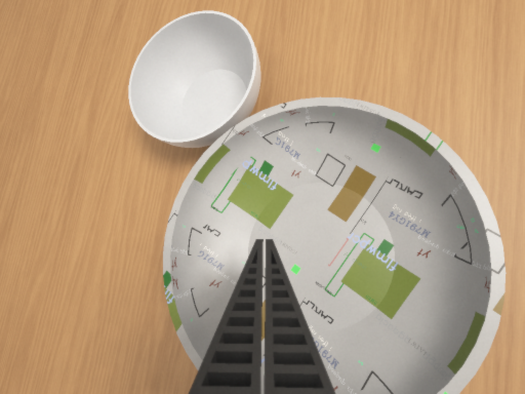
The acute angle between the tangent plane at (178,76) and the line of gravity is 41 degrees.
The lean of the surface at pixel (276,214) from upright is 90 degrees.
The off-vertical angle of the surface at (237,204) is 60 degrees.
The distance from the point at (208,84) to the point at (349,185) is 4.9 inches.
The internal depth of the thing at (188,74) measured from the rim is 1.4 inches.
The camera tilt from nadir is 21 degrees.
